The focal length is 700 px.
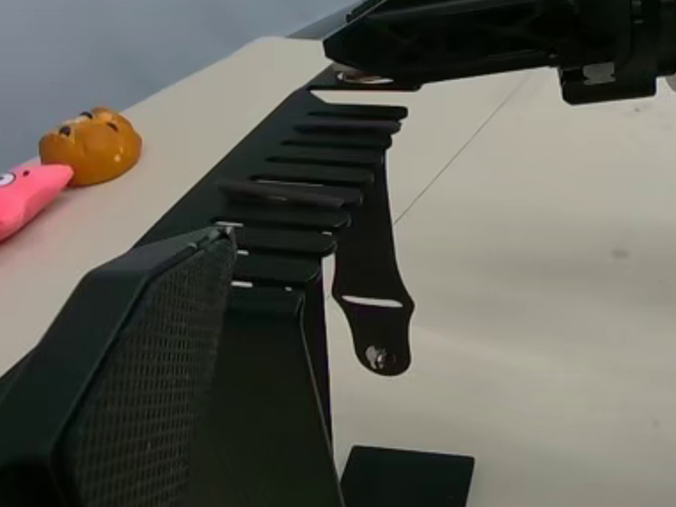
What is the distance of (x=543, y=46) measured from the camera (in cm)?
18.8

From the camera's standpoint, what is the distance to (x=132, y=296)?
7.6 cm

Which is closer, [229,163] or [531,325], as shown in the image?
[229,163]

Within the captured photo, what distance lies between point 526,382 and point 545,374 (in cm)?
1.1

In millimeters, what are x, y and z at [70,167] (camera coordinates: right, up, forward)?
(-220, 72, 594)

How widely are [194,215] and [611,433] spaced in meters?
0.226

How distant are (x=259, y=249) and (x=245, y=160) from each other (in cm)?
3.7

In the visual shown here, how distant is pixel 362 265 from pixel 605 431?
0.153 meters

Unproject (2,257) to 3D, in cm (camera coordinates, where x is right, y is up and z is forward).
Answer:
(-24.2, -0.2, 53.3)

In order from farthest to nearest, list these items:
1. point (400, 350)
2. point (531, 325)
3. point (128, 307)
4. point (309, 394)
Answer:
point (531, 325) > point (400, 350) > point (309, 394) > point (128, 307)

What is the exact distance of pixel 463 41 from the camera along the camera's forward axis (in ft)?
0.631

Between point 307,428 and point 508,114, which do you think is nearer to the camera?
point 307,428

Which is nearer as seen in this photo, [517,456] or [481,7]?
[481,7]

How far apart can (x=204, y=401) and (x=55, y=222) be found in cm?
51.4

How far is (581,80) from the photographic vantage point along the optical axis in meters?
0.198

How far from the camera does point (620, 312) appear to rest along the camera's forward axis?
361mm

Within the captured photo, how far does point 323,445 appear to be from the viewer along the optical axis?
5.59 inches

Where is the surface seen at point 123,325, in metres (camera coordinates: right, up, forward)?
(-0.021, -0.007, 0.072)

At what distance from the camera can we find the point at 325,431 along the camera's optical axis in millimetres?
141

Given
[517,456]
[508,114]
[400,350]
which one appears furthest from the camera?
[508,114]

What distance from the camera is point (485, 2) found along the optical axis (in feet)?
0.610

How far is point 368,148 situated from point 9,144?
2.356 ft

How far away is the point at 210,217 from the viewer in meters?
0.154
